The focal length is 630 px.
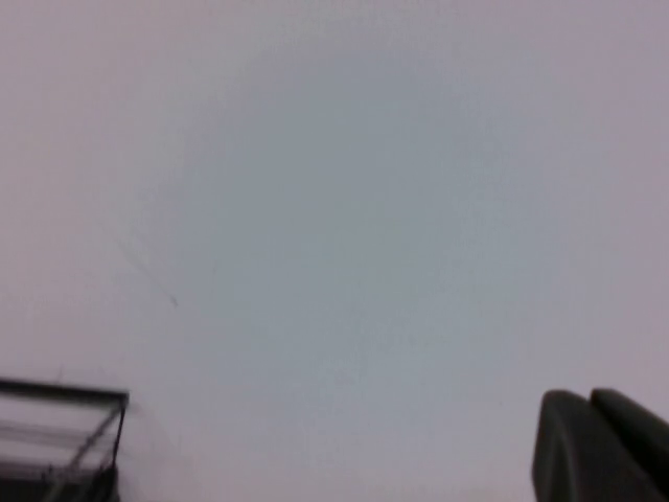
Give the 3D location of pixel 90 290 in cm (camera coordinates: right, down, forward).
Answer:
(-24.9, 2.6, 65.6)

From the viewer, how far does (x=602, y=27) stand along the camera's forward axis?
24.61 inches

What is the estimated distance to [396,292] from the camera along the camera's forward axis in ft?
2.184

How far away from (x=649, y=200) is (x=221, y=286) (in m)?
0.447

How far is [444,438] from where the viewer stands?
0.684 metres

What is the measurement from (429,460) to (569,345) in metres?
0.193

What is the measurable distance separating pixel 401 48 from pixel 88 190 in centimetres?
34.5

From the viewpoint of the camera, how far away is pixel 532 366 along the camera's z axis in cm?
67.5

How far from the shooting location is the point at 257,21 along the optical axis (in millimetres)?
627

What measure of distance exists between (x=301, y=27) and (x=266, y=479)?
0.466 m

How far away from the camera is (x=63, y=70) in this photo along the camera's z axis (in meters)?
0.628

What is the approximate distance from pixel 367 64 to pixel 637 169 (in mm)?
291

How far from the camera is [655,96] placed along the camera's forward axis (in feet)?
2.084

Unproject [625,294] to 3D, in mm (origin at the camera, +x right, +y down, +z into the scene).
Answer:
(305, 31, 665)

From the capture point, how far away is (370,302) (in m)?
0.669

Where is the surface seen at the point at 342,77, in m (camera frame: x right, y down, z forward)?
(0.010, -0.186, 0.633)

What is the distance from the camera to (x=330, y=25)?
62.6cm

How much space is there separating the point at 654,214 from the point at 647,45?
0.550 ft
